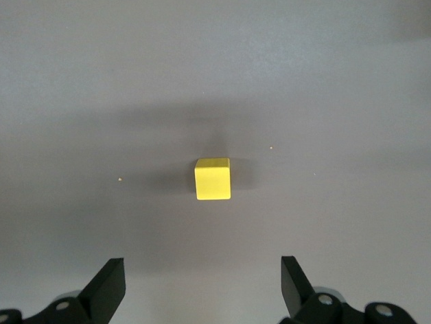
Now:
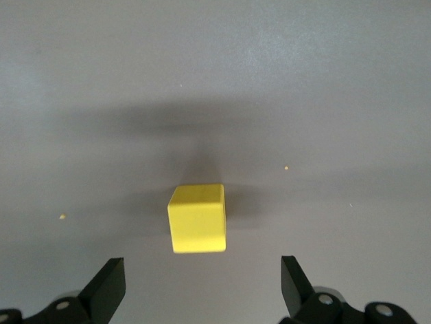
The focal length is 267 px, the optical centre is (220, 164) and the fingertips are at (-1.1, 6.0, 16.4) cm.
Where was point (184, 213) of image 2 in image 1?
[204, 173]
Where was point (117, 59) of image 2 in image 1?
[160, 75]
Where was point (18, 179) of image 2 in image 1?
[90, 153]
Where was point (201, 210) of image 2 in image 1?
[215, 171]
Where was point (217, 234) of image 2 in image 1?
[225, 188]
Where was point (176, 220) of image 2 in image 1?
[199, 177]
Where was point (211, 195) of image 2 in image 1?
[221, 163]
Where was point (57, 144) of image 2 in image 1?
[117, 130]
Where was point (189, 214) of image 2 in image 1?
[208, 174]
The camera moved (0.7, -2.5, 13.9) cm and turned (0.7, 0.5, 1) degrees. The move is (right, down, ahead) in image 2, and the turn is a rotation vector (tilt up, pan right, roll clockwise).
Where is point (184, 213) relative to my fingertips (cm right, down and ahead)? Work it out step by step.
In image 1: (204, 173)
Lens distortion: small
With the camera's turn undone = (204, 173) rotated by (-0.7, -0.5, -1) degrees = (202, 177)
Shift in y = 177 - 213 = -36 px
Pixels from centre = 177 - 164 = 13 px
Depth = (focal length * move down - pixels from centre * move ahead) / shift = (267 * (-2.5) - 13 * 13.9) / (-36) = (-667.5 - 180.7) / (-36) = -848.2 / (-36) = 23.6 cm
Right of the camera = (x - centre x) * depth / focal length = (184 - 220) * 23.6 / 267 = -3.2 cm
Down from the camera = (y - centre y) * depth / focal length = (213 - 164) * 23.6 / 267 = 4.3 cm
From the fingertips = (right, down, depth) - fingertips = (-3.2, 4.3, 23.6) - (-1.1, 6.0, 16.4) = (-2.1, -1.7, 7.2) cm
Between the fingers? no
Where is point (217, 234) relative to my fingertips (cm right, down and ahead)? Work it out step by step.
In image 1: (225, 188)
Lens distortion: small
With the camera's turn undone = (225, 188) rotated by (-0.7, -0.5, -1) degrees = (223, 191)
Shift in y = 191 - 234 = -43 px
Pixels from centre = 191 - 164 = 27 px
Depth = (focal length * move down - pixels from centre * move ahead) / shift = (267 * (-2.5) - 27 * 13.9) / (-43) = (-667.5 - 375.3) / (-43) = -1042.8 / (-43) = 24.3 cm
Right of the camera = (x - centre x) * depth / focal length = (217 - 220) * 24.3 / 267 = -0.3 cm
Down from the camera = (y - centre y) * depth / focal length = (234 - 164) * 24.3 / 267 = 6.4 cm
From the fingertips = (right, down, depth) - fingertips = (-0.3, 6.4, 24.3) - (-1.1, 6.0, 16.4) = (0.8, 0.4, 7.9) cm
Between the fingers? no
